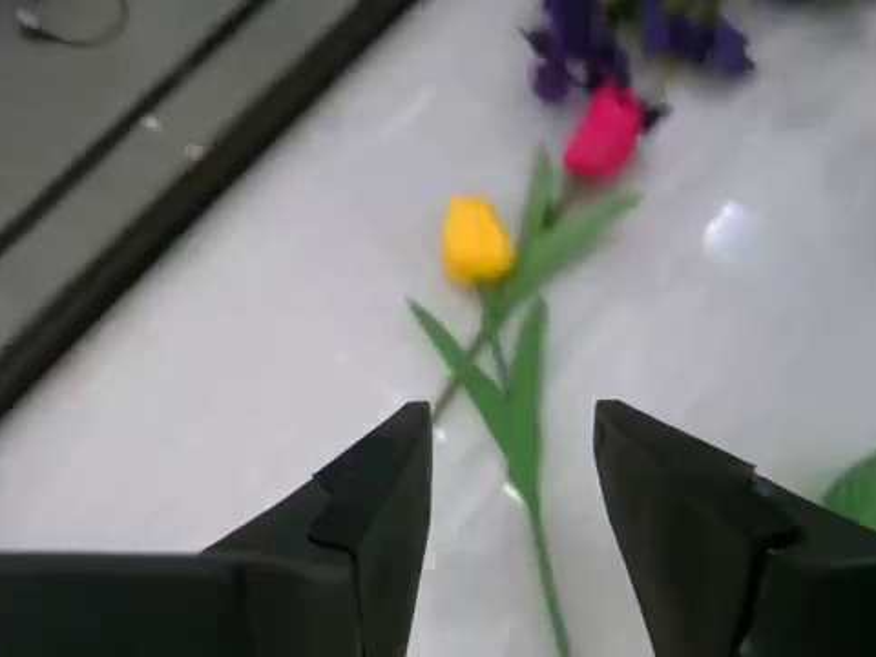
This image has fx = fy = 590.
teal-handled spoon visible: No
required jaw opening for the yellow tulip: 3.4 cm
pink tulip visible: Yes
